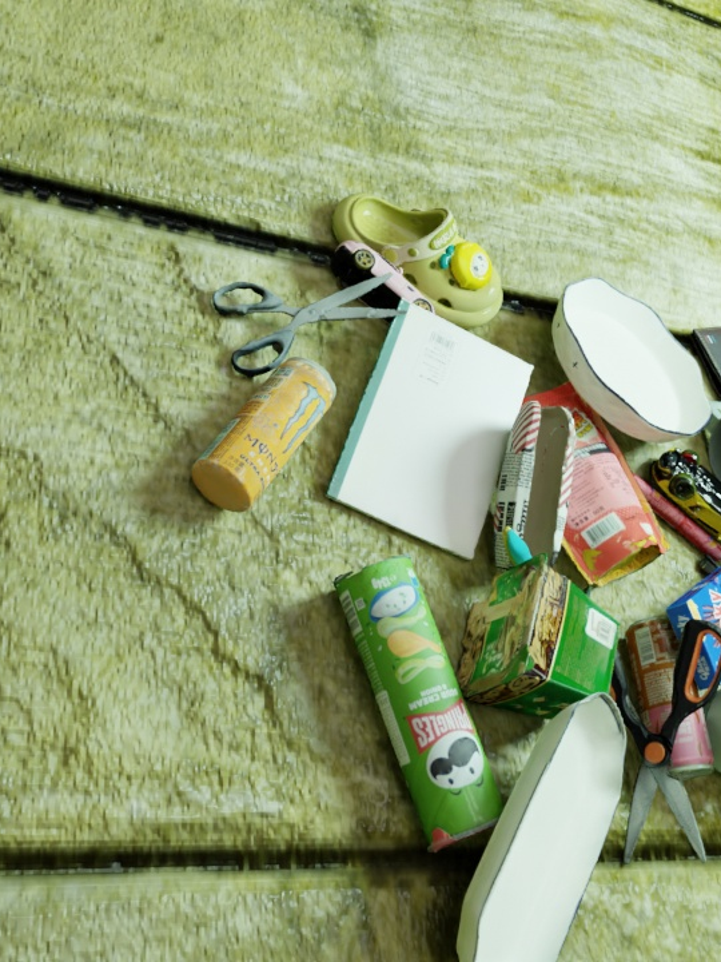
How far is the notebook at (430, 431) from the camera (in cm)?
113.8
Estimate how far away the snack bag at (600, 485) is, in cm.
120.5
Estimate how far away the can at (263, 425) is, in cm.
104.6
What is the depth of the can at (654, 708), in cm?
114.7
